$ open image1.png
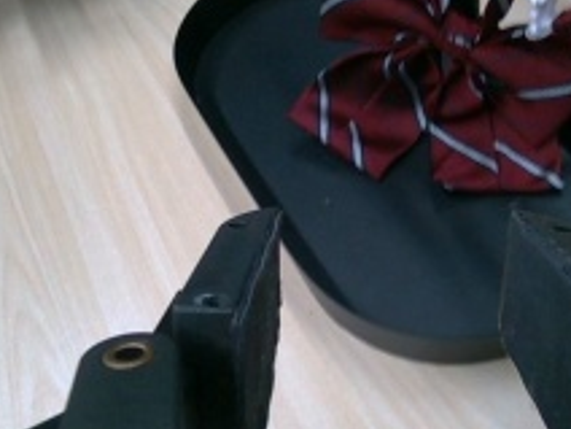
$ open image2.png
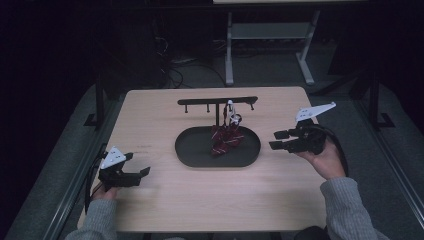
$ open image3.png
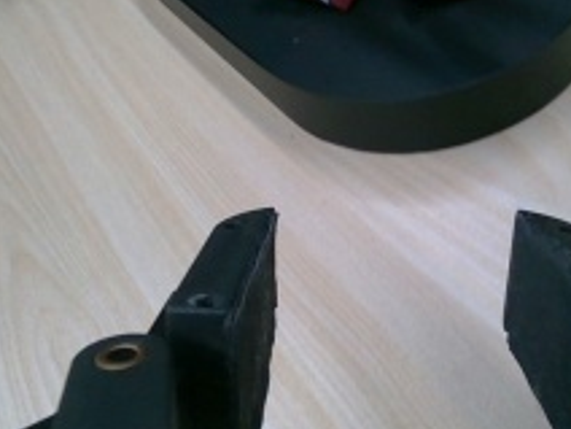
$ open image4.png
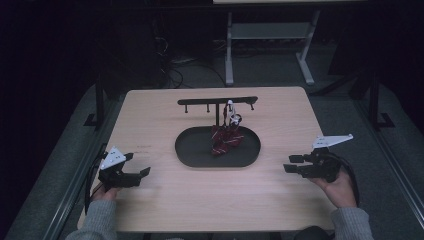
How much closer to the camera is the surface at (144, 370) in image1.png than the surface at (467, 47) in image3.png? 177 mm
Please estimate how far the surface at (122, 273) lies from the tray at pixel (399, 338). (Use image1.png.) Approximately 152 mm
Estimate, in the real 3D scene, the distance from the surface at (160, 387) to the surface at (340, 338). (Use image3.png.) Approximately 132 mm
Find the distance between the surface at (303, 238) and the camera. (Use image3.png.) Approximately 218 mm
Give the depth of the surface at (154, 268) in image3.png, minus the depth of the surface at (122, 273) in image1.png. -73 mm
